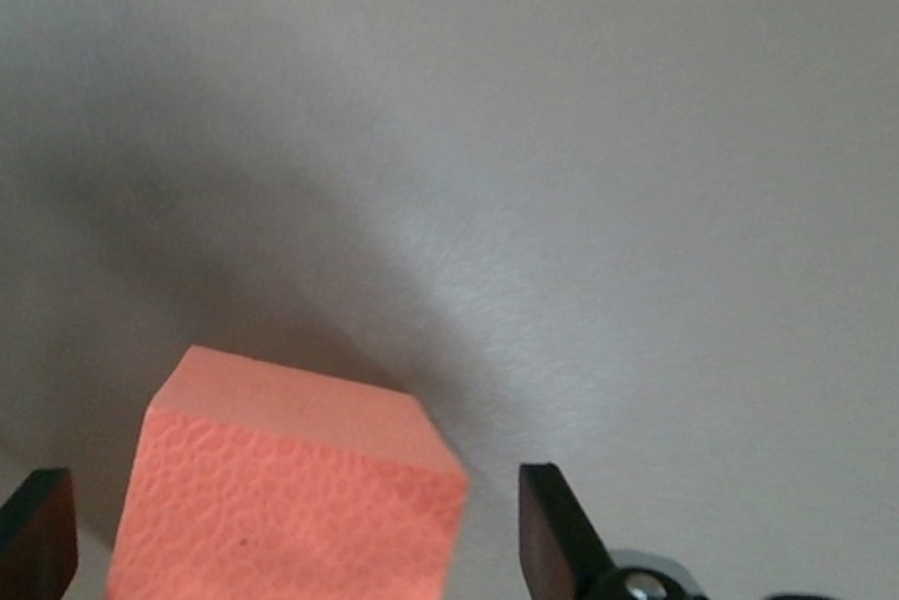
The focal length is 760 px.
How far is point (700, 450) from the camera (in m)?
0.203
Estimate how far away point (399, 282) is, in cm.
19.8
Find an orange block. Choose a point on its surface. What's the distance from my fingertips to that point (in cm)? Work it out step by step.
Where the fingertips would meet: pixel (298, 475), depth: about 16.4 cm
Orange block: pixel (298, 499), depth: about 13.5 cm
Forward = object depth - fingertip depth = 13.5 - 16.4 = -2.9 cm
Right of the fingertips: about 0.2 cm
Down from the fingertips: about -0.6 cm
Straight-line distance = sqrt(forward^2 + right^2 + down^2) = sqrt((-2.9)^2 + 0.2^2 + (-0.6)^2) = 3.0 cm
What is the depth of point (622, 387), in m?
0.201
